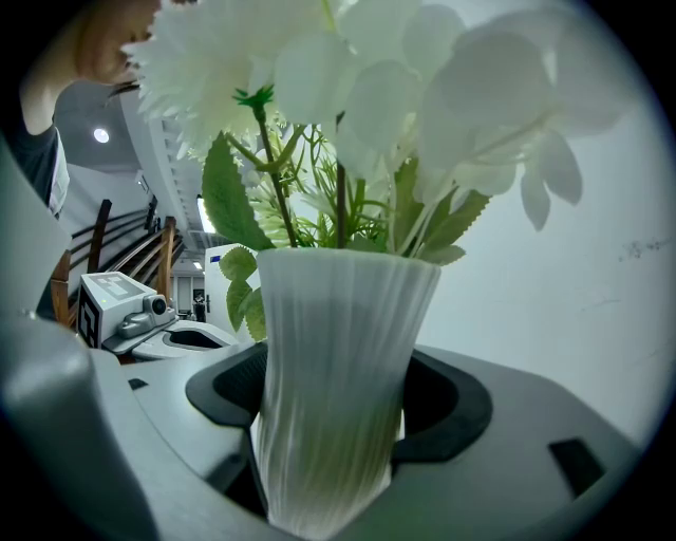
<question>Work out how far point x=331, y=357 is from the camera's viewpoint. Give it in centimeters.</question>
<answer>approx. 7 cm</answer>
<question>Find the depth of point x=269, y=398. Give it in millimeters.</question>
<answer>approx. 73 mm</answer>
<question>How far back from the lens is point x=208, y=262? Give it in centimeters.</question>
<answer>approx. 298 cm</answer>
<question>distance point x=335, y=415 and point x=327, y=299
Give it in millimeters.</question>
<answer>approx. 68 mm</answer>
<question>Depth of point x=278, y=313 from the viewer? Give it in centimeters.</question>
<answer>approx. 7 cm</answer>
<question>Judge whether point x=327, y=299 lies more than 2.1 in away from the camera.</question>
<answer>yes</answer>
